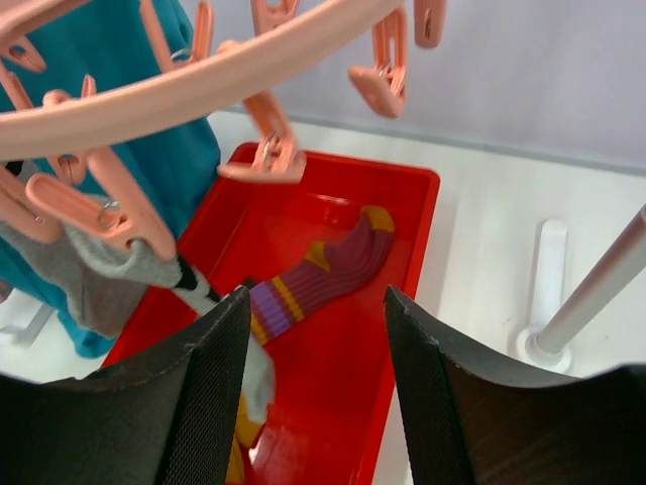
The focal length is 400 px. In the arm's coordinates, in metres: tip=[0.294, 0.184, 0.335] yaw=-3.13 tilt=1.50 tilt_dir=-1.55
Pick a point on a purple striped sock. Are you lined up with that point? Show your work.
Purple striped sock: pixel (323, 273)
Spot straight below the gripper: (352, 445)
Error right in the image: about -0.026 m
Error up in the image: about 0.200 m
Image right, in the arm's axes = (cos(yaw), sin(yaw)) = (cos(-3.13), sin(-3.13)) = (-1.000, -0.012)
Image up, in the arm's axes = (-sin(yaw), cos(yaw)) = (0.012, -1.000)
Move = error right * image right + error up * image up = -0.026 * (-1.000, -0.012) + 0.200 * (0.012, -1.000) = (0.028, -0.200) m
New position = tip + move = (0.294, 0.184) + (0.028, -0.200) = (0.322, -0.016) m
Distance to move = sqrt(0.028^2 + (-0.200)^2) = 0.202 m
Lined up (within 0.02 m)? 0.202 >= 0.02, so no
